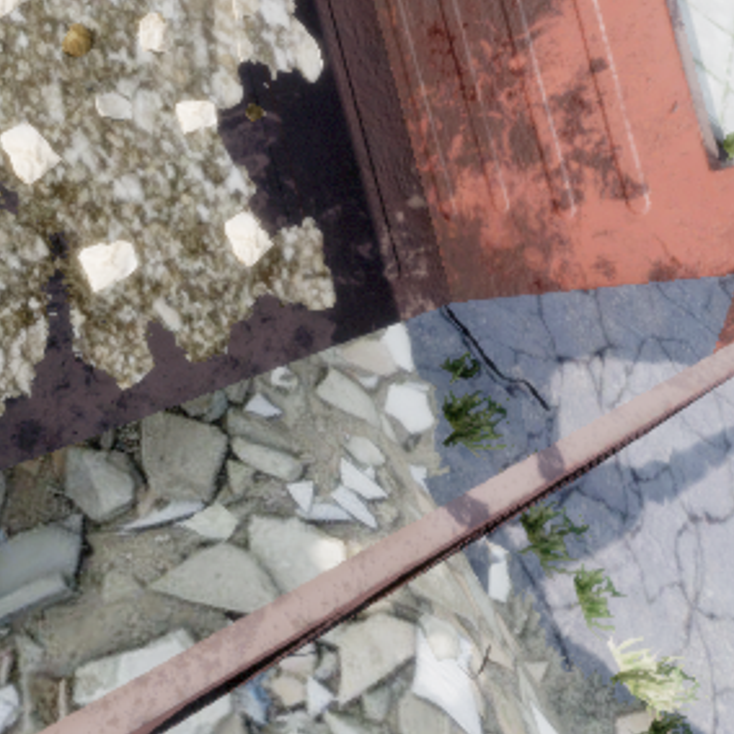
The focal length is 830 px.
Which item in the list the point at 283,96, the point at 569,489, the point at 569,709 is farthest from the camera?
the point at 569,489

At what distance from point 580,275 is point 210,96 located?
1.66 meters

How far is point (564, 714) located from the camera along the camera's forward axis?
525 cm

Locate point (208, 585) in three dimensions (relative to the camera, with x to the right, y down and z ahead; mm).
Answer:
(-730, 935, 3833)

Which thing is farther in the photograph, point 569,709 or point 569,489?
point 569,489

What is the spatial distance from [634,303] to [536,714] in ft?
11.5

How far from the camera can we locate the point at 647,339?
273 inches

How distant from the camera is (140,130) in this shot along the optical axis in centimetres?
299

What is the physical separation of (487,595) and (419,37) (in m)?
3.20

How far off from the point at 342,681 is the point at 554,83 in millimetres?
2586

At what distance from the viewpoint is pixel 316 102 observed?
3548mm

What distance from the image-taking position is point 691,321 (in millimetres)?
7301

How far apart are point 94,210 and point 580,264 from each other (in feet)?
6.33

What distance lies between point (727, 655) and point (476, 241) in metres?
3.82

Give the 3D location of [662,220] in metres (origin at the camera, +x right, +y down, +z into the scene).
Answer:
(1.06, -0.56, 3.10)

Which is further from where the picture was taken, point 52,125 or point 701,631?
point 701,631

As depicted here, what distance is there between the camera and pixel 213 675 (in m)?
1.49

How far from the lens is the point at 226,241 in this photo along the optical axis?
323cm

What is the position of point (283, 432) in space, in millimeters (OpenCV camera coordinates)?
(-471, 317, 4518)

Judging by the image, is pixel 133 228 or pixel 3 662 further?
pixel 3 662

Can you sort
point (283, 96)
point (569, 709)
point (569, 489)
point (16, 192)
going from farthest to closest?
point (569, 489), point (569, 709), point (283, 96), point (16, 192)

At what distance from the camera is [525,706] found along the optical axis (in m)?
4.57

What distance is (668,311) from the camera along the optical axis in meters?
7.20
